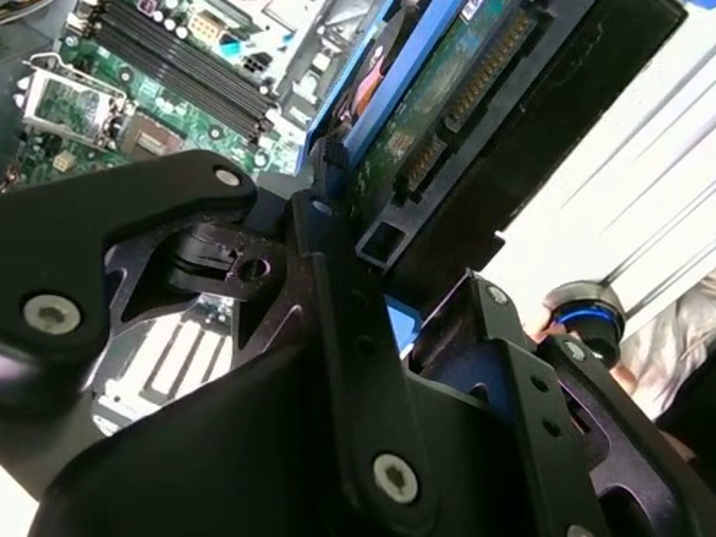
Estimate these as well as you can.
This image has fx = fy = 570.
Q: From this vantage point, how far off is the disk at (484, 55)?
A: It's about 10.8 cm away.
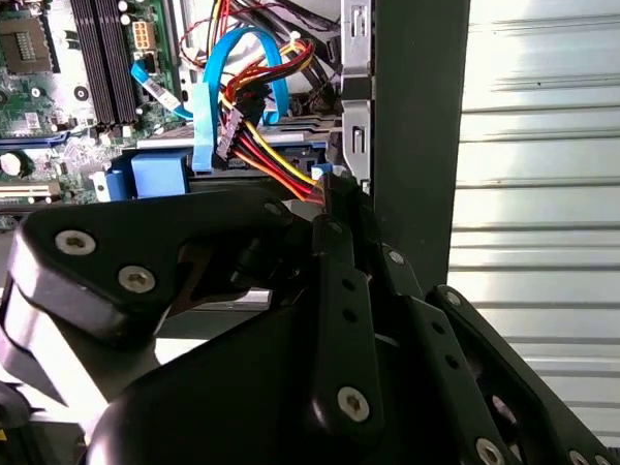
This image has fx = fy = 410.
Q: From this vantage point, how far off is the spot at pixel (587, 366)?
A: It's about 40.5 cm away.
